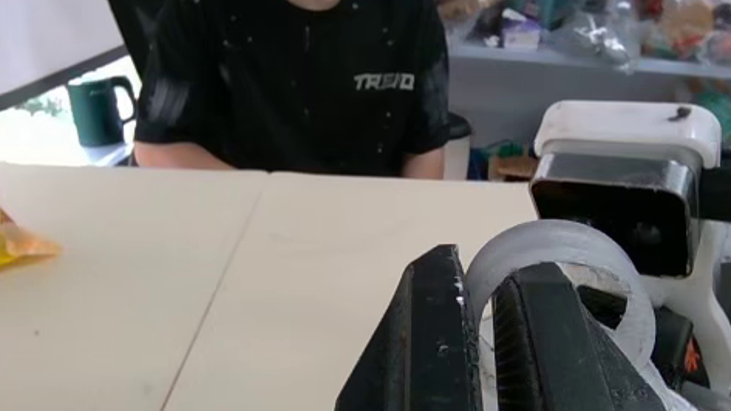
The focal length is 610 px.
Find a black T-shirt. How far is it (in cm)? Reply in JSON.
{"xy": [265, 81], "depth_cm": 88.6}
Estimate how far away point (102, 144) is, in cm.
141.4
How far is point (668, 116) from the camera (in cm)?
15.9
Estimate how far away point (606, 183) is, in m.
0.15
